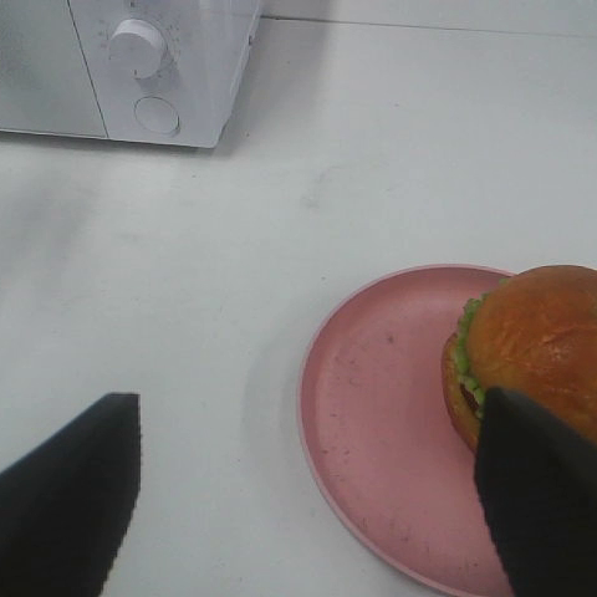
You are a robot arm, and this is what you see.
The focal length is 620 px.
1. How far does the arm still need to advance before the fingertips are even with the burger at pixel (565, 355)?
15.0 cm.
2. Should the end effector go left or right so it's aligned with the burger at pixel (565, 355)?
Right.
